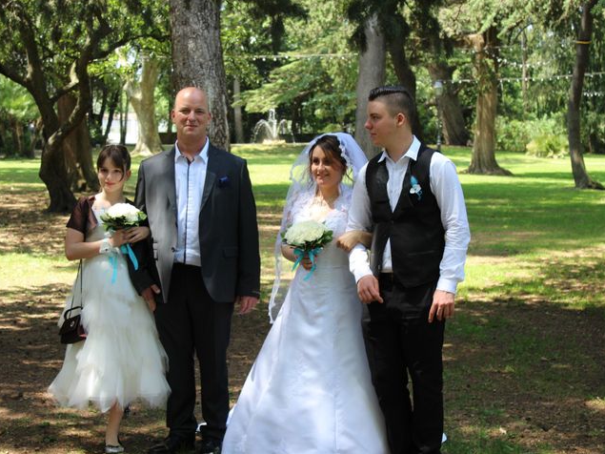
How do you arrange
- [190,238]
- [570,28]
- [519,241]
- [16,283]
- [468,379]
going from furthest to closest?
[570,28] > [519,241] > [16,283] > [468,379] > [190,238]

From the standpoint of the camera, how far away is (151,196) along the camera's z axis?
5.75m

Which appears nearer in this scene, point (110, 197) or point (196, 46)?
point (110, 197)

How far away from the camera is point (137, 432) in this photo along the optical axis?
21.0ft

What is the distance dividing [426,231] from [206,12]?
5.08 m

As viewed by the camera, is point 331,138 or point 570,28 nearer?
point 331,138

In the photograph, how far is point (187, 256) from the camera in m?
5.63

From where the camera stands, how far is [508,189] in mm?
31488

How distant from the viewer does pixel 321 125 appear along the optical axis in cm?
7500

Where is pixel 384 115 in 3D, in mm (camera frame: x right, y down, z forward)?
(433, -587, 5176)

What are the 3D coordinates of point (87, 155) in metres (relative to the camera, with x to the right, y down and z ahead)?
(-6.42, -2.12, 29.18)

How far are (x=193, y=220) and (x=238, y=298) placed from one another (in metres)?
0.53

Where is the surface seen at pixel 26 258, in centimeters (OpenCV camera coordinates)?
(-443, 51, 1568)

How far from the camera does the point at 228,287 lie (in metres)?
5.63

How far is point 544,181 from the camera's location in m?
35.4

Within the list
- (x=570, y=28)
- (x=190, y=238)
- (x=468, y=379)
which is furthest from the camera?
(x=570, y=28)

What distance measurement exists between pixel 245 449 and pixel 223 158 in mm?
1690

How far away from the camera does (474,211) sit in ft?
78.0

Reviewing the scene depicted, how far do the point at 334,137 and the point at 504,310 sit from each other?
608cm

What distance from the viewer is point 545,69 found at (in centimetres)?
4985

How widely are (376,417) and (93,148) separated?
6165cm

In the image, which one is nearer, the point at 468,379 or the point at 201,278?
the point at 201,278

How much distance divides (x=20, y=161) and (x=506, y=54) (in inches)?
1022
